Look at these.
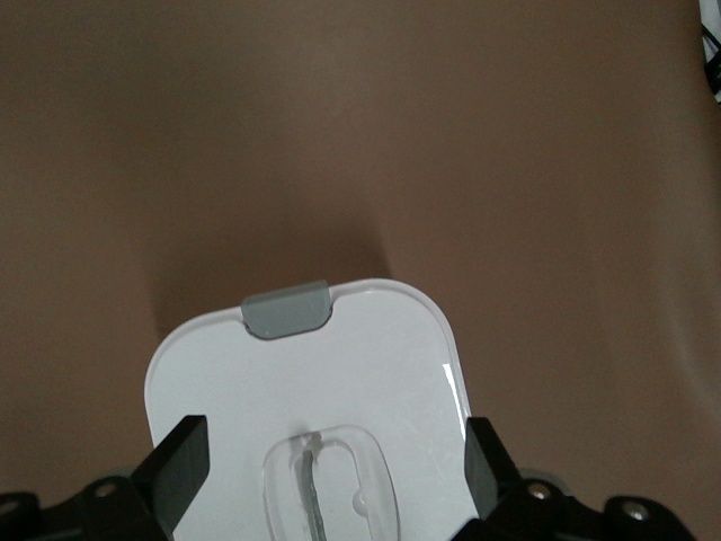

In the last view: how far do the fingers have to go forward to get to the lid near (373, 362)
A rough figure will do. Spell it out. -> Sixteen centimetres.
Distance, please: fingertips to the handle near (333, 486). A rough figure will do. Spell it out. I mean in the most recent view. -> Nineteen centimetres.
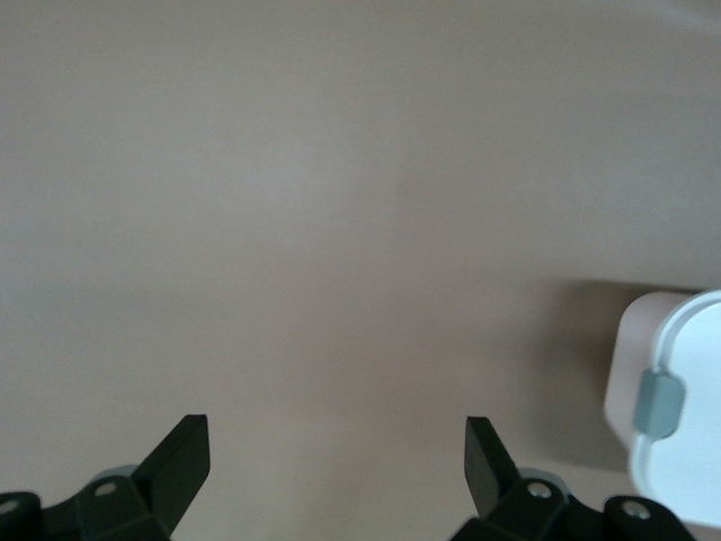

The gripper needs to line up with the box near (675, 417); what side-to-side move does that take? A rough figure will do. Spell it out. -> Right by thirty-one centimetres.
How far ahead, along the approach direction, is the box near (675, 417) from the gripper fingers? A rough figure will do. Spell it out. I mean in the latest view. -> Twenty-five centimetres.
